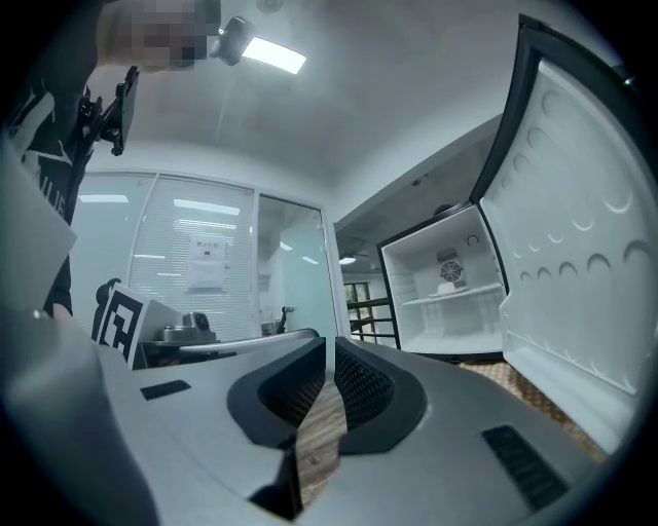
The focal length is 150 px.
nearer the camera, the spot at [387, 194] or the spot at [419, 186] = spot at [387, 194]
nearer the camera, the spot at [400, 200] or the spot at [315, 260] = spot at [315, 260]
nearer the camera, the spot at [427, 299] or the spot at [299, 253] = spot at [427, 299]
the spot at [448, 314] camera range (metres) = 0.54
